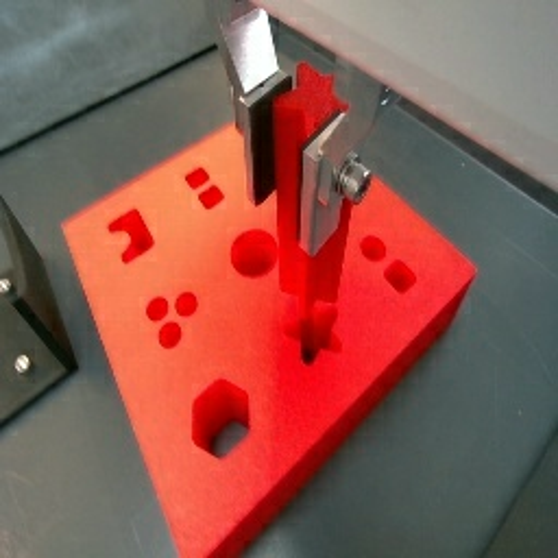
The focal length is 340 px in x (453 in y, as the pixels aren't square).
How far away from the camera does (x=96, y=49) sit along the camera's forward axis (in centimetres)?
45.3

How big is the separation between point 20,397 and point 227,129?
24.2 centimetres

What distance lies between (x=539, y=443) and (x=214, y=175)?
28.4cm

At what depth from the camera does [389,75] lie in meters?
0.071

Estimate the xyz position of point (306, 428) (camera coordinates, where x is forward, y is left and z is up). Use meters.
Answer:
(0.190, -0.019, -0.063)

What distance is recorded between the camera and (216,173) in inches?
11.79

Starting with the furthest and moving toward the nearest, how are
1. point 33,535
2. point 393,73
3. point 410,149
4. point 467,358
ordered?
point 410,149, point 467,358, point 33,535, point 393,73

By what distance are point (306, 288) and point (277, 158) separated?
0.198 feet

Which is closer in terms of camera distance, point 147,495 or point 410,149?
point 147,495

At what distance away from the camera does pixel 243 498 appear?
0.570 feet

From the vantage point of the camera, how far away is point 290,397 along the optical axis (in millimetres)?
198

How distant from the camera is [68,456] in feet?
0.779

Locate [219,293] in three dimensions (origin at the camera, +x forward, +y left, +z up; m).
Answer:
(0.237, 0.037, -0.007)

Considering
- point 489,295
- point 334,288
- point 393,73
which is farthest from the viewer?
point 489,295

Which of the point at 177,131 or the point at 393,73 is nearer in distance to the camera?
the point at 393,73

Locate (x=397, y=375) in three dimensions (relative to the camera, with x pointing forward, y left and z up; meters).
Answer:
(0.240, -0.088, -0.052)

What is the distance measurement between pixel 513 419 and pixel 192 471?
0.217 meters

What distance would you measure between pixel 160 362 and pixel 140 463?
63 millimetres

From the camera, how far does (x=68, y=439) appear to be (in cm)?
24.3

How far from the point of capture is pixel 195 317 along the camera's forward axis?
0.228 m

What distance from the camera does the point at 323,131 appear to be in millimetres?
120

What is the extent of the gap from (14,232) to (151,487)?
0.188m
